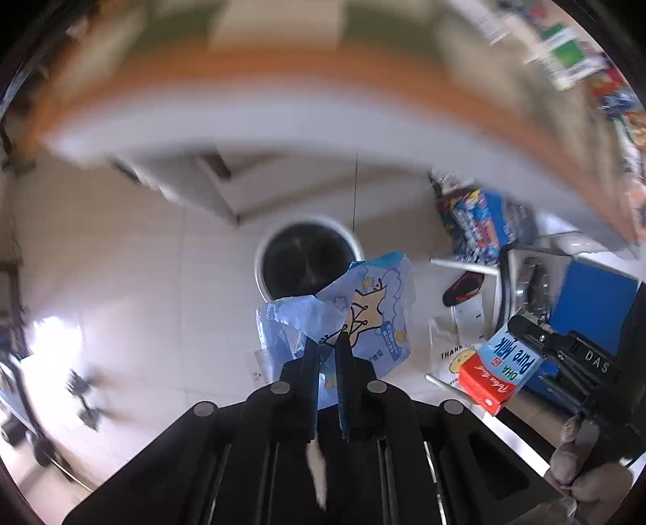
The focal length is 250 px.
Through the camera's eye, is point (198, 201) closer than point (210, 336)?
Yes

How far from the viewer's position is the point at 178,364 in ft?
2.540

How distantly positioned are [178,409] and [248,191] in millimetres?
905

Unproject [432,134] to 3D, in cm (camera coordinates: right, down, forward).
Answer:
(5.4, -7.1, 10.2)

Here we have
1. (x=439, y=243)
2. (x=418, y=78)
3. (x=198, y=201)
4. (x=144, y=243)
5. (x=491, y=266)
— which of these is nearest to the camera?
(x=418, y=78)

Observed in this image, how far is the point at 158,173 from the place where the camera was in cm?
23.4

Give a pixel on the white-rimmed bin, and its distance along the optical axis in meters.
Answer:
(265, 259), 0.551 meters

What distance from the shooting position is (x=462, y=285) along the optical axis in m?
0.900

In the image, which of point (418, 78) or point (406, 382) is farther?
point (406, 382)

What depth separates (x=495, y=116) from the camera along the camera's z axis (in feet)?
0.266

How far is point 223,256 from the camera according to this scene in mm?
779

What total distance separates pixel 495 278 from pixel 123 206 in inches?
62.81

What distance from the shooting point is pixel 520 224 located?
23.06 inches

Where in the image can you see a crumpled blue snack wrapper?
(363, 311)

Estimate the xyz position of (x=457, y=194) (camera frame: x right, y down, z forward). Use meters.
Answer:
(0.489, -0.298, 0.788)

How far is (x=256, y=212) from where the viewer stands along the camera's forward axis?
78.6 centimetres

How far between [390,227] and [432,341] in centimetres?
48.5

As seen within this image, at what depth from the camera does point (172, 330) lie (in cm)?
76.5

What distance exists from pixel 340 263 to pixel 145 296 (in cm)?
71.7
